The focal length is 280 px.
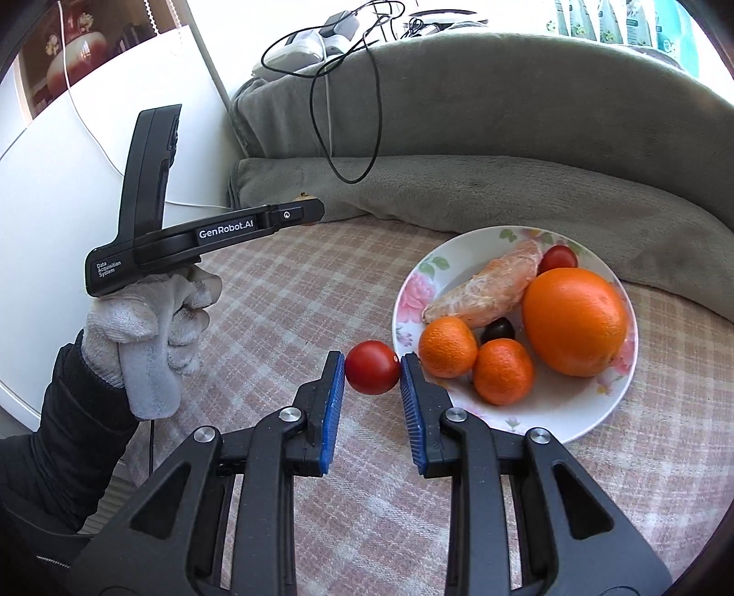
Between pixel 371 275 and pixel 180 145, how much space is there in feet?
1.234

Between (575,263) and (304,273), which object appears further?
(304,273)

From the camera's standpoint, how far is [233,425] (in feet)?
0.652

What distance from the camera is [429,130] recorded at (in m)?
0.254

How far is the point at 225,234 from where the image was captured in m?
0.135

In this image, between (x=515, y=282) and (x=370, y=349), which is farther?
(x=515, y=282)

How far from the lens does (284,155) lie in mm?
395

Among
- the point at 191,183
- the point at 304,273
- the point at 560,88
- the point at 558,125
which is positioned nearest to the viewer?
the point at 560,88

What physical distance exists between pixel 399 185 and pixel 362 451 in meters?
0.237

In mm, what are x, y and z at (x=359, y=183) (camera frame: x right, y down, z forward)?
(-10, -115, 293)

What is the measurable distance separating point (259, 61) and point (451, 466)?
521 millimetres

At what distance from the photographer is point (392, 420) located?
177 millimetres

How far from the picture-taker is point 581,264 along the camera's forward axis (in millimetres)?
178

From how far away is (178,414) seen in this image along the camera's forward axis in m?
0.216

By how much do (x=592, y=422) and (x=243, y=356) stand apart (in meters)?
0.283

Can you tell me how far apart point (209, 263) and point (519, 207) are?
423mm

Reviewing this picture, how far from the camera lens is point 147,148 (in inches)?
4.23

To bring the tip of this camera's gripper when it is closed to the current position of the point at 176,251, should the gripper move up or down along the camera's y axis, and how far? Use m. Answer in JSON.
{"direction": "up", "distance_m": 0.056}

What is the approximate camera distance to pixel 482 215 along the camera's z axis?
0.776 feet

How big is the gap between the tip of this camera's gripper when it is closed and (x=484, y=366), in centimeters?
6.7

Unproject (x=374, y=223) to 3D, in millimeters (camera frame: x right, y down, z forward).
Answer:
(6, -78, 331)

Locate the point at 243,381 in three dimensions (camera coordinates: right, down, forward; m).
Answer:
(-0.113, 0.083, 0.228)

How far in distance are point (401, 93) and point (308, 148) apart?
17.8 centimetres

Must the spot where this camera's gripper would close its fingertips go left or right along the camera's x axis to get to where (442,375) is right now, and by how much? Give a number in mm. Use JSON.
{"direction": "right", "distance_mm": 40}

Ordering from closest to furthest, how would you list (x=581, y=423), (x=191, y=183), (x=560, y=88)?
(x=581, y=423)
(x=560, y=88)
(x=191, y=183)

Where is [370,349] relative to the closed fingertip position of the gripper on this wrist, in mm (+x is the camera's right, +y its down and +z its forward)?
(0, -11, -10)
